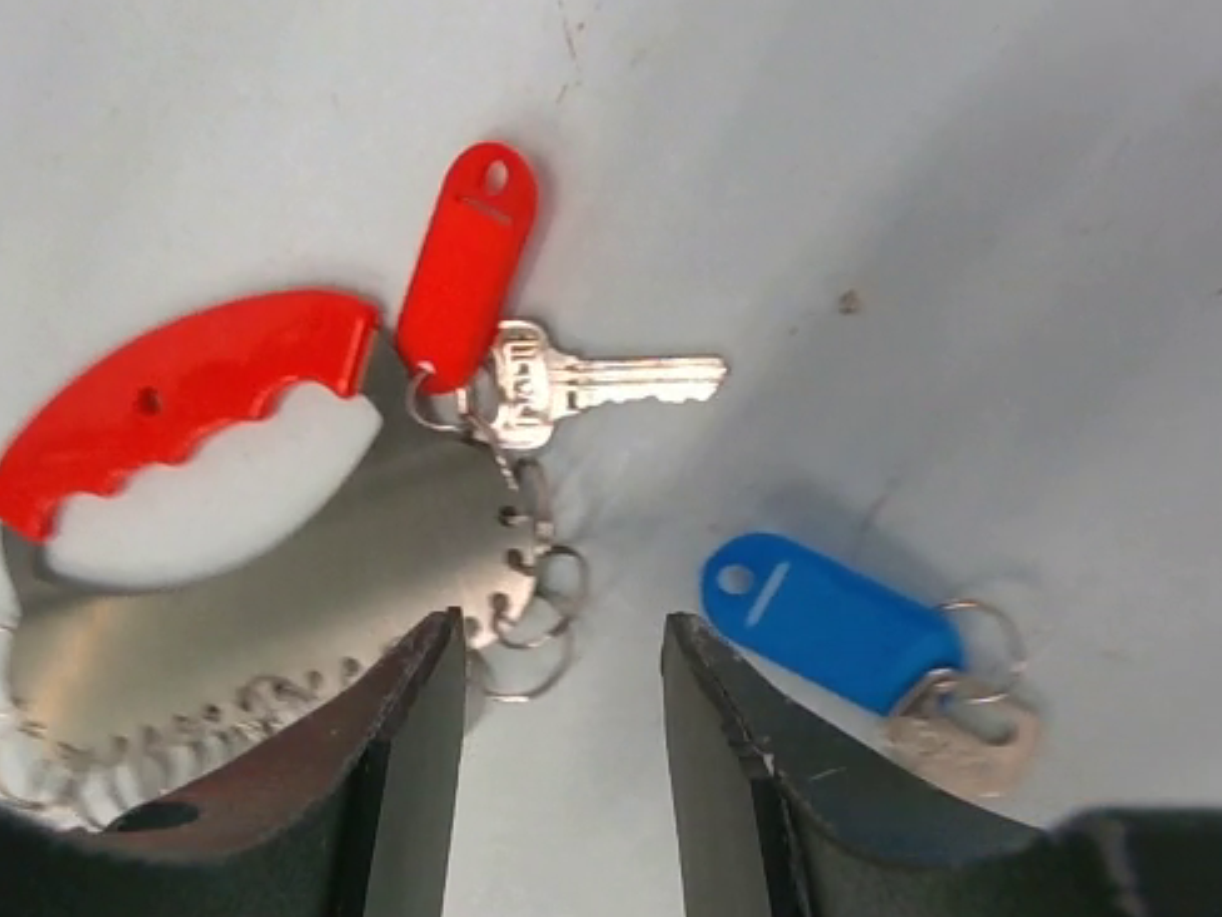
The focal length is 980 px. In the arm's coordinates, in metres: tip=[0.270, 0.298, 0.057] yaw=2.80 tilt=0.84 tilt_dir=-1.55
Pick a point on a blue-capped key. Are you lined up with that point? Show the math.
Blue-capped key: at (777, 597)
Where the gripper would land if it went straight down: (647, 584)
Error right in the picture ≈ 0.025 m
Error up in the picture ≈ 0.001 m
Picture right, in the arm's axes = (cos(yaw), sin(yaw)) = (cos(2.80), sin(2.80)) = (-0.942, 0.335)
Picture up, in the arm's axes = (-sin(yaw), cos(yaw)) = (-0.335, -0.942)
Move = error right × picture right + error up × picture up = 0.025 × (-0.942, 0.335) + 0.001 × (-0.335, -0.942) = (-0.024, 0.007) m
Target = tip + move = (0.270, 0.298) + (-0.024, 0.007) = (0.246, 0.305) m
Distance to move = √((-0.024)² + 0.007²) = 0.025 m
Lined up (within 0.02 m)? 0.025 ≥ 0.02, so no
